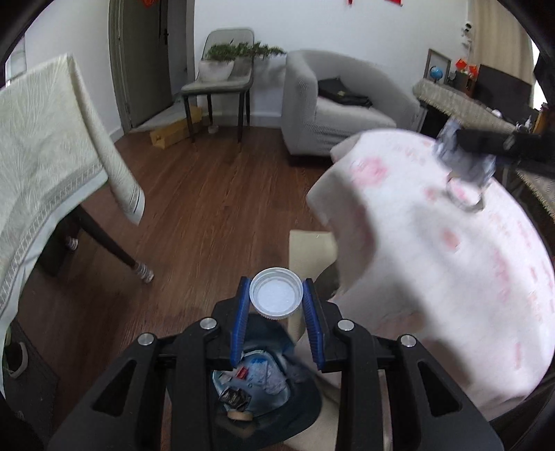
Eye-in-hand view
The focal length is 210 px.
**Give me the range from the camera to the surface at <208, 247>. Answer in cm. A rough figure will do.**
77

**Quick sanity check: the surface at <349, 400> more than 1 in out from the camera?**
yes

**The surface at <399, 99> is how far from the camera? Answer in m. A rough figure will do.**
0.86

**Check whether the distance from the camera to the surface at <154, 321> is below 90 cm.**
yes

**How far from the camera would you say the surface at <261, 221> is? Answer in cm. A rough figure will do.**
87

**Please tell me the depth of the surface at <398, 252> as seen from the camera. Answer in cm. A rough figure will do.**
14

